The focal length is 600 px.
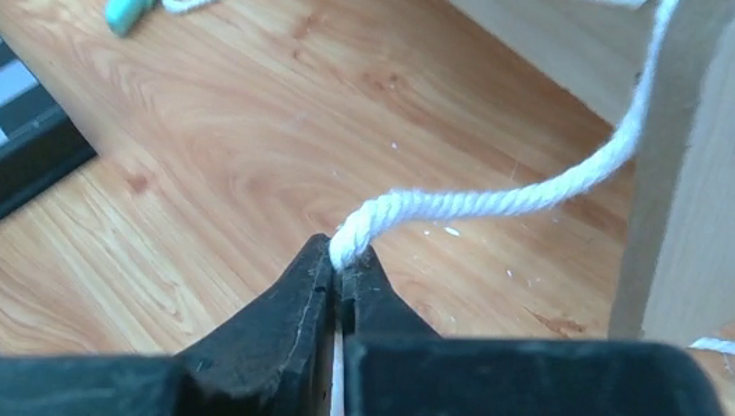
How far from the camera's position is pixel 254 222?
0.345 metres

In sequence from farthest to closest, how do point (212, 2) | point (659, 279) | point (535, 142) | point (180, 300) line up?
1. point (212, 2)
2. point (535, 142)
3. point (180, 300)
4. point (659, 279)

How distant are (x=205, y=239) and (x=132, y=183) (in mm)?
73

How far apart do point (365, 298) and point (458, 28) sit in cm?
34.8

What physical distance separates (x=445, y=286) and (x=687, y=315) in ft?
0.437

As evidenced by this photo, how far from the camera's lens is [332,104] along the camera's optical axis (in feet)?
1.280

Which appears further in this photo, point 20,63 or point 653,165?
point 20,63

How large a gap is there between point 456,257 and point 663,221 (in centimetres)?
17.2

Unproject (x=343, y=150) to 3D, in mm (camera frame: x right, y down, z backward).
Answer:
(-15, -36, -365)

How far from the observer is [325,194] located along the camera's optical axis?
34.8cm

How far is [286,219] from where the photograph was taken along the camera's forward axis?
0.342 meters

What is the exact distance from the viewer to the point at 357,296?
0.342ft

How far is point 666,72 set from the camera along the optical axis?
0.120 m

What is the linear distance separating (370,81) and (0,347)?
0.877 ft

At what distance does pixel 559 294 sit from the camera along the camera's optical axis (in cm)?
29.3

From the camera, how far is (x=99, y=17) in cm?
48.9

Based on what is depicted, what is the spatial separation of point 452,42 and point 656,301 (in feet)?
0.908

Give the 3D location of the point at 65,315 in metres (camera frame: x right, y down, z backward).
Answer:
(-0.165, 0.059, -0.327)

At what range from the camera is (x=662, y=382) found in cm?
3.4

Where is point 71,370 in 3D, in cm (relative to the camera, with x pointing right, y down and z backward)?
(-2.1, 1.1, -4.1)

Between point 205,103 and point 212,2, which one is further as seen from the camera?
point 212,2

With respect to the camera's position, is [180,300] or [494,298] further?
[180,300]

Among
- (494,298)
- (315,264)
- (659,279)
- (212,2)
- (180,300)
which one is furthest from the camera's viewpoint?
(212,2)
